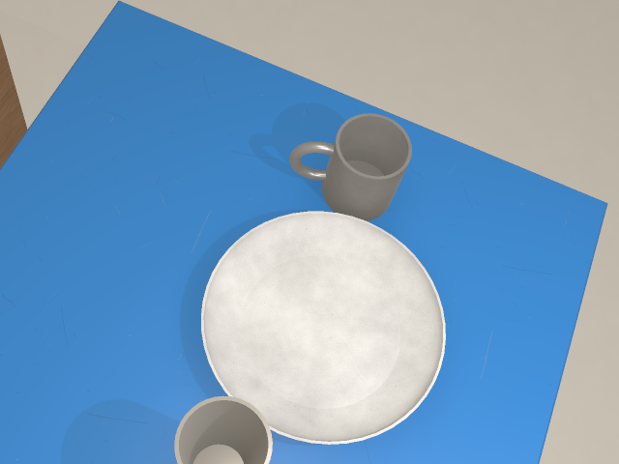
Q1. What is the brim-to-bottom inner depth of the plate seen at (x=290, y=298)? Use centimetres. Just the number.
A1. 2

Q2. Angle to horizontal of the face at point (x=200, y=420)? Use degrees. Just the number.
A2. 84

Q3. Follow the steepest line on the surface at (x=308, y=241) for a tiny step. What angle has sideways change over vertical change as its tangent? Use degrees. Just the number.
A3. 66

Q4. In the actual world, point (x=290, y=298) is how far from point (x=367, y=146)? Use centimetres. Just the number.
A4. 17

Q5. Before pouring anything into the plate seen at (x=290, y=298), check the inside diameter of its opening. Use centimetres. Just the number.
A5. 21

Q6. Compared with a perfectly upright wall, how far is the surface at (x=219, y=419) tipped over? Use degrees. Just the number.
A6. 6

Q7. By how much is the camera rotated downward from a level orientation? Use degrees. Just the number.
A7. 62

